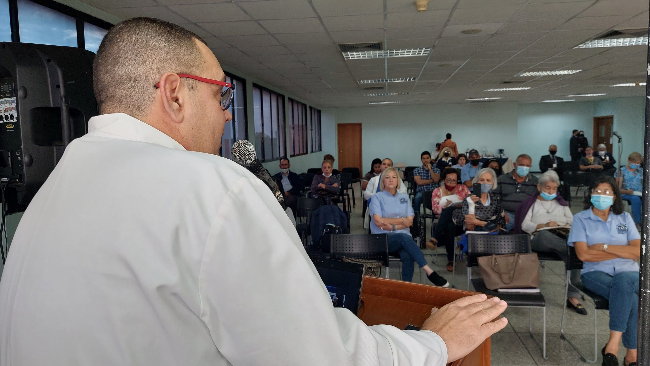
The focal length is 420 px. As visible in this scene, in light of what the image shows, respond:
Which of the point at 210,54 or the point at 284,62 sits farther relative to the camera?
the point at 284,62

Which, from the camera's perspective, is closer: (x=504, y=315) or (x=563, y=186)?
(x=504, y=315)

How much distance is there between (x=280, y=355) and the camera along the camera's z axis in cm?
51

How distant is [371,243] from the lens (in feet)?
12.4

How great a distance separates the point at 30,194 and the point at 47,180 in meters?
1.58

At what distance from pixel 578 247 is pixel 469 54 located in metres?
4.68

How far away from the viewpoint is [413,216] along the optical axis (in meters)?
4.98

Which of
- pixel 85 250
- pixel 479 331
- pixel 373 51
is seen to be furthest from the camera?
pixel 373 51

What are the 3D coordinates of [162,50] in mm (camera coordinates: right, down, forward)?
(-275, -225, 706)

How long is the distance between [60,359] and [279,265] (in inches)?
12.4

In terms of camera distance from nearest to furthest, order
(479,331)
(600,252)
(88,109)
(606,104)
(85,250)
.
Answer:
1. (85,250)
2. (479,331)
3. (88,109)
4. (600,252)
5. (606,104)

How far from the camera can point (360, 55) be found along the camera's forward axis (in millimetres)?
6988

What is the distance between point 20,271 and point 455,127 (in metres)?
18.2

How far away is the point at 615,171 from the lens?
1005 centimetres

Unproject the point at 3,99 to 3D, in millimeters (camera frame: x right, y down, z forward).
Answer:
(-1459, -381, 1893)

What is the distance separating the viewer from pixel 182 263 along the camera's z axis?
51cm

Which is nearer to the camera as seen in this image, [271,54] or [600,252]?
[600,252]

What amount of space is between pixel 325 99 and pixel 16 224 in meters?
11.9

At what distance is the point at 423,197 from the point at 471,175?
2106 mm

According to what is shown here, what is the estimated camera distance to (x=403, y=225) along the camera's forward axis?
4.48m

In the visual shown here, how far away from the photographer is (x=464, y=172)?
26.5 feet

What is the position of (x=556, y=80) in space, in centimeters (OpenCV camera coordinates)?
(600, -266, 1080)

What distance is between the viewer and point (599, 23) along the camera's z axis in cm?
538
